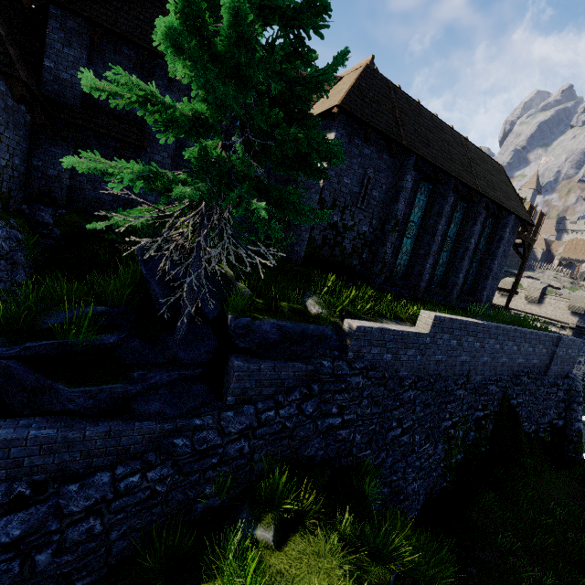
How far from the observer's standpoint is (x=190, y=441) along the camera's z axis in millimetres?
5809

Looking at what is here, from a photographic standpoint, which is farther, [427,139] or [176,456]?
[427,139]

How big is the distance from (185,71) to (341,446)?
8451 mm

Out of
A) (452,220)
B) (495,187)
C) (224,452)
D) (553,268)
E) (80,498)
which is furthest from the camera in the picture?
(553,268)

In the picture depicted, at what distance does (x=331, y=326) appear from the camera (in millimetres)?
7613

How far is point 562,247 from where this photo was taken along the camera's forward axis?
69.1 meters

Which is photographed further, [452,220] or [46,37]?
[452,220]

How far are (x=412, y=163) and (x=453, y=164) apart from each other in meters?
3.29

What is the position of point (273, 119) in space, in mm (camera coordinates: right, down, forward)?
(-350, -3236, 5465)

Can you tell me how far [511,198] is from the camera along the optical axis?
1747cm

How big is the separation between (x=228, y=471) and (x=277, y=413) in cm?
147

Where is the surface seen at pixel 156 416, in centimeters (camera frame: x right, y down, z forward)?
(-265, 242, 571)

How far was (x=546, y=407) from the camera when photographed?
568 inches

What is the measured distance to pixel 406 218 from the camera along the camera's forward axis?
13.4 metres

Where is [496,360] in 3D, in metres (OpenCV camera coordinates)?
(8.11, 2.70, 11.61)

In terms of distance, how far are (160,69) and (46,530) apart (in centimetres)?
1284

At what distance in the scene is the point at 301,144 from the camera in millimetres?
5410

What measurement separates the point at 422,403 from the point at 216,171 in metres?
9.21

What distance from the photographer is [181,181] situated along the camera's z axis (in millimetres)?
4660

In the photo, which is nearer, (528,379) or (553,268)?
(528,379)

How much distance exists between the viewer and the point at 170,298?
6.54m

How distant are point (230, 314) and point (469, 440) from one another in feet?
35.5

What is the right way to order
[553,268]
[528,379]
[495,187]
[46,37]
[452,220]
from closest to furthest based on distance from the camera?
1. [46,37]
2. [528,379]
3. [452,220]
4. [495,187]
5. [553,268]
